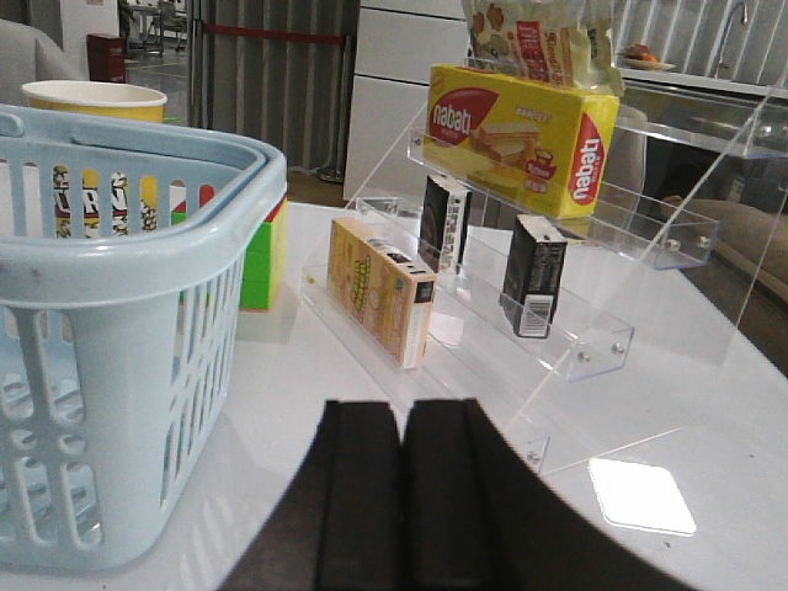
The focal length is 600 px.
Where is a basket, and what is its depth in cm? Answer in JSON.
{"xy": [110, 282], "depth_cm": 20.3}
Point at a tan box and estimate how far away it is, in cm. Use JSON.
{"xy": [381, 289], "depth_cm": 51.3}
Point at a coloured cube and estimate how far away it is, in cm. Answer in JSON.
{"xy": [261, 251], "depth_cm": 54.8}
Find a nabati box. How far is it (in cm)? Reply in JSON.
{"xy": [522, 136], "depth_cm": 47.5}
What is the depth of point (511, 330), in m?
0.423
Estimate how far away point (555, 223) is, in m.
0.460
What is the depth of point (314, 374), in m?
0.488
